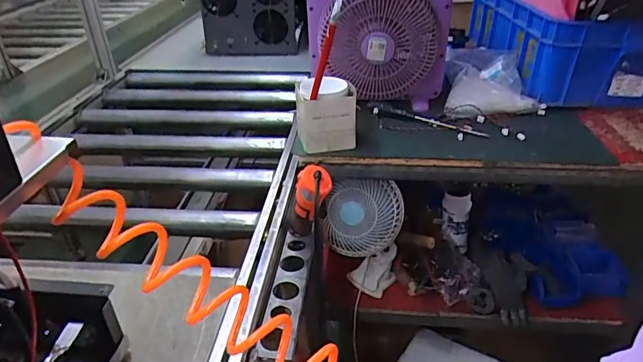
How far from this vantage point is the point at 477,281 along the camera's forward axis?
1091 millimetres

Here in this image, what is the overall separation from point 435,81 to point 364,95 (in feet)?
0.540

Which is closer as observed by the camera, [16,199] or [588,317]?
[16,199]

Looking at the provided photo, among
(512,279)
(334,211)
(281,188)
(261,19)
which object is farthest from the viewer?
(261,19)

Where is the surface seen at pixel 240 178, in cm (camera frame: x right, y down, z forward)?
(-16.0, -0.4, 93.6)

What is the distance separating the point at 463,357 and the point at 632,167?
60.7 centimetres

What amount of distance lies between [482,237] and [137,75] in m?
1.074

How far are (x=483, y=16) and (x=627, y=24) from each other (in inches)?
13.41

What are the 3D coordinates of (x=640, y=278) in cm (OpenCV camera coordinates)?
(74.7, 22.9, 110.4)

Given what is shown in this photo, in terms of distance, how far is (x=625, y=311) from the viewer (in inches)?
42.42

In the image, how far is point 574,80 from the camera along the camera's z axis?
104.8 centimetres

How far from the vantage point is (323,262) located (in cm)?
113.7

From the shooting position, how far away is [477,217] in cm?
131.2

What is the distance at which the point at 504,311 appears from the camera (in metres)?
1.083

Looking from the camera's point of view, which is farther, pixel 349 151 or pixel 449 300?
pixel 449 300

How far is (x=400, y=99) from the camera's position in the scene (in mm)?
1048

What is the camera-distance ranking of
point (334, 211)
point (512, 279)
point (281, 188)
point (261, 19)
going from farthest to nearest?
point (261, 19) → point (512, 279) → point (334, 211) → point (281, 188)

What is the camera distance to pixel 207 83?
131.7 centimetres

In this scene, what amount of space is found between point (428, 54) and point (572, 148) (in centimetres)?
33.8

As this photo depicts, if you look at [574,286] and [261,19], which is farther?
[261,19]

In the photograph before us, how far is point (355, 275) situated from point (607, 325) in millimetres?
573

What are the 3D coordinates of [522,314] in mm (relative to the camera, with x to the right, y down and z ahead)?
(446, 295, 1045)

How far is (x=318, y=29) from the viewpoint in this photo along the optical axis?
968 millimetres
